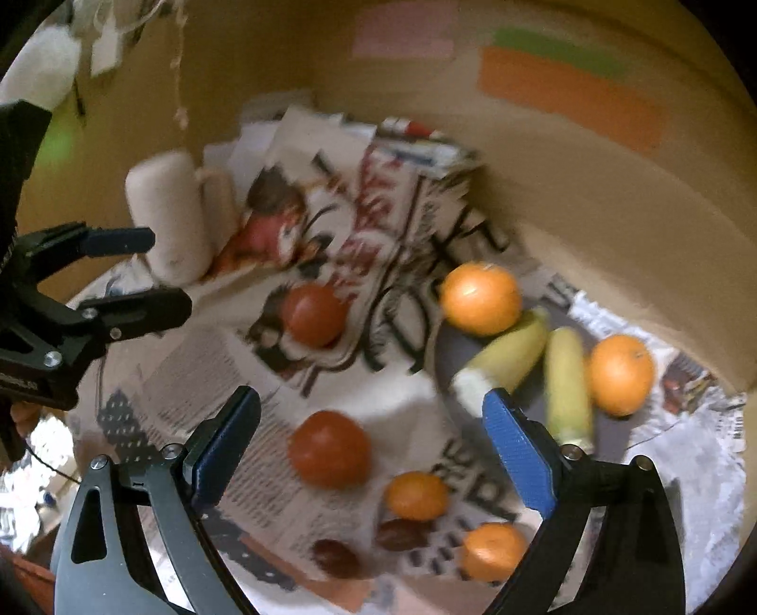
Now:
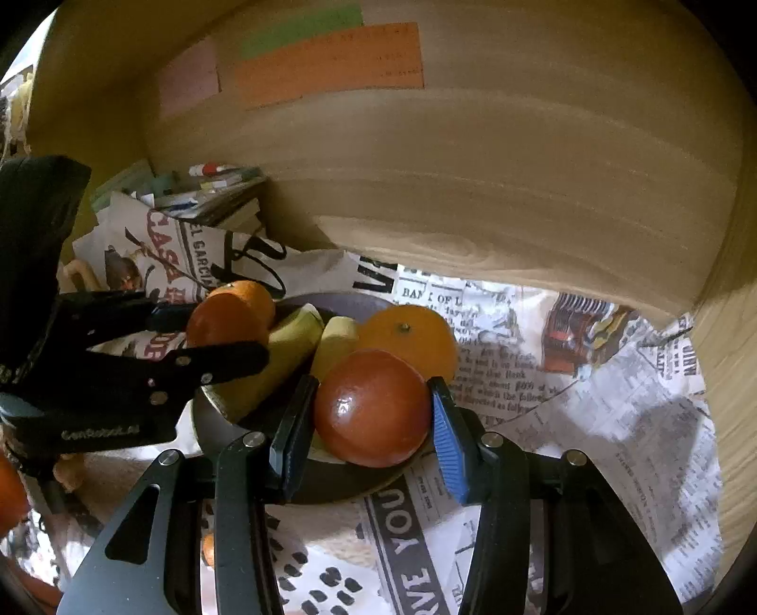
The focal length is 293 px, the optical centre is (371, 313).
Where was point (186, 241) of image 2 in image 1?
[417, 197]
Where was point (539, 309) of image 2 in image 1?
[664, 360]
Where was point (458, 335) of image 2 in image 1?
hidden
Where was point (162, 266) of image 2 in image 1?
[351, 210]
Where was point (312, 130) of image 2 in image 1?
[552, 146]
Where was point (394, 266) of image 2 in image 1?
[576, 292]
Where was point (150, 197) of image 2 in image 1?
[367, 132]
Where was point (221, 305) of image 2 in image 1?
moved
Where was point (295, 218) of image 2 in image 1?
[497, 214]
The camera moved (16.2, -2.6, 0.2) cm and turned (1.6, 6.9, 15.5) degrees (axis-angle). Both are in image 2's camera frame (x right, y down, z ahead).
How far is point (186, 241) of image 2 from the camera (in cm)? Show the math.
In image 1: (417, 197)
Lens distortion: too large to triangulate
Estimated depth ≈ 23.6 cm
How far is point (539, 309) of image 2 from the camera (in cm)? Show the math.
In image 1: (664, 360)
Lens distortion: too large to triangulate
Estimated depth ≈ 24.7 cm
